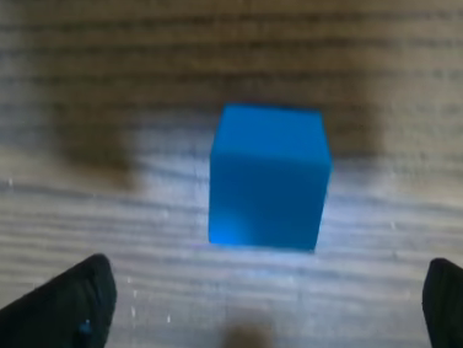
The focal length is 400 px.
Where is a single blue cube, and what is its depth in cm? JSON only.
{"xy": [270, 193], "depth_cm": 9.1}
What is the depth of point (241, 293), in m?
0.141
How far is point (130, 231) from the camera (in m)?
0.129
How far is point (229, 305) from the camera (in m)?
0.144
